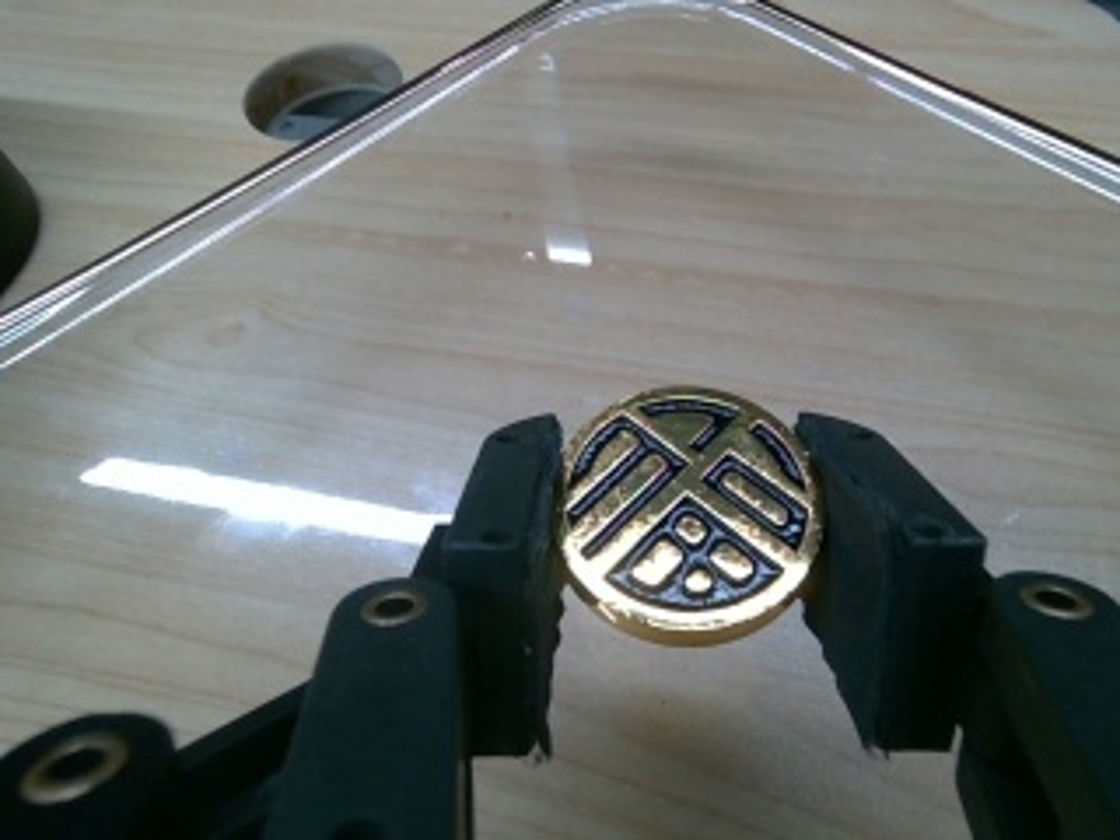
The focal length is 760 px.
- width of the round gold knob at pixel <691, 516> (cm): 3
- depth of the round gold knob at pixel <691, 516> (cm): 9
